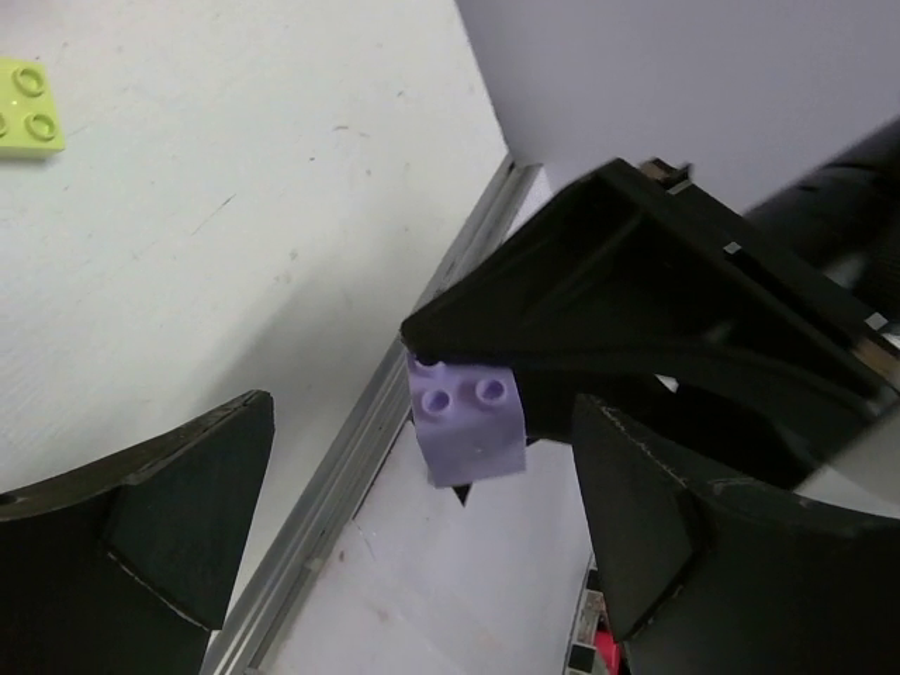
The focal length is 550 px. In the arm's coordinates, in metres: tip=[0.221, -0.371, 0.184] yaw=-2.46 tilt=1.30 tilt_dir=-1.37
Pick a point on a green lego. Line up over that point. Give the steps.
Green lego: pixel (30, 125)
Going straight down, the gripper lands at: (97, 407)
Offset right in the picture ≈ -0.045 m
Offset up in the picture ≈ 0.101 m
Picture right, in the arm's axes = (cos(yaw), sin(yaw)) = (cos(-2.46), sin(-2.46)) = (-0.777, -0.630)
Picture up, in the arm's axes = (-sin(yaw), cos(yaw)) = (0.630, -0.777)
Move = offset right × picture right + offset up × picture up = -0.045 × (-0.777, -0.630) + 0.101 × (0.630, -0.777) = (0.099, -0.050) m
Goal = tip + move = (0.221, -0.371) + (0.099, -0.050) = (0.320, -0.421) m
Length of the move = √(0.099² + (-0.050)²) = 0.111 m
Already lined up (within 0.02 m)? 0.111 ≥ 0.02, so no
